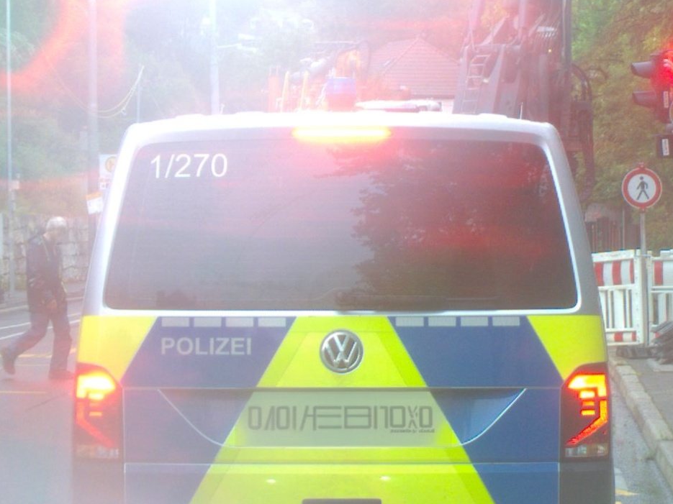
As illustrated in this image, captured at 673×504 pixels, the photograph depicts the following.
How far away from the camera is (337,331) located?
7.87 meters

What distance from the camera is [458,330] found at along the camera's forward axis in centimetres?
788

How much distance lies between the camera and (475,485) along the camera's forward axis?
789 centimetres

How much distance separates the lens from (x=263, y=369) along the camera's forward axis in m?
7.90

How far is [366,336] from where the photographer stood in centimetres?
788

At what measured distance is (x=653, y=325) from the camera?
27.4 metres

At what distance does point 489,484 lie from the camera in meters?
7.88

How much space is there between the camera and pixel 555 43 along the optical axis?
189ft
